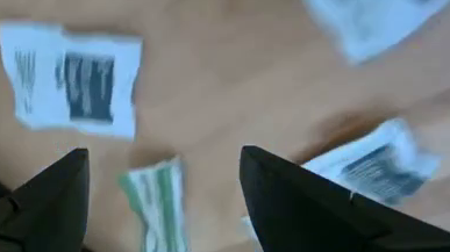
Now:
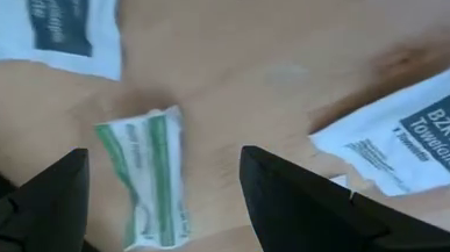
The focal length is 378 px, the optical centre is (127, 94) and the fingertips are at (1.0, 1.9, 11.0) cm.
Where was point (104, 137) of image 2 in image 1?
[122, 183]
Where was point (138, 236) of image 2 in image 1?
out of view
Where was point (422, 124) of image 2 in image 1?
[359, 170]
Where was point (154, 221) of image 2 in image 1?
[161, 243]
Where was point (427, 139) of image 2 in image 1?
[364, 180]
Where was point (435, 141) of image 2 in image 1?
[370, 181]
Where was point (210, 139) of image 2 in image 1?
[204, 181]
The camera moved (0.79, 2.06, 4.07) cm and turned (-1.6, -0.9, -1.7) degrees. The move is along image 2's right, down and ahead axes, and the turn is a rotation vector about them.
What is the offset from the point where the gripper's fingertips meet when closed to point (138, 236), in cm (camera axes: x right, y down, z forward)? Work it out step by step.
Match in image 1: out of view, so can't triangulate
Estimated depth ≈ 16.9 cm
Right of the camera = (x - centre x) * depth / focal length = (138 - 127) * 16.9 / 378 = 0.5 cm
Down from the camera = (y - centre y) * depth / focal length = (236 - 94) * 16.9 / 378 = 6.3 cm
Offset = (right, down, depth) - fingertips = (0.5, 6.3, 16.9) - (1.0, 1.9, 11.0) = (-0.5, 4.4, 5.9) cm
Is that point where the fingertips would close? no
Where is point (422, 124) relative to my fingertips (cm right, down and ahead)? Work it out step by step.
Match in image 1: (359, 170)
Lens distortion: small
Corrected for the turn = (359, 170) rotated by (1.6, 0.9, 1.7) degrees = (364, 167)
Disparity in x = 364 - 422 = -58 px
Pixels from centre = 364 - 127 = 237 px
Depth = (focal length * move right - pixels from centre * move ahead) / disparity = (378 * 0.79 - 237 * 4.07) / (-58) = (298.62 - 964.59) / (-58) = -665.97 / (-58) = 11.5 cm
Right of the camera = (x - centre x) * depth / focal length = (422 - 127) * 11.5 / 378 = 9.0 cm
Down from the camera = (y - centre y) * depth / focal length = (124 - 94) * 11.5 / 378 = 0.9 cm
Offset = (right, down, depth) - fingertips = (9.0, 0.9, 11.5) - (1.0, 1.9, 11.0) = (8.0, -1.0, 0.5) cm
Is that point where the fingertips would close? no
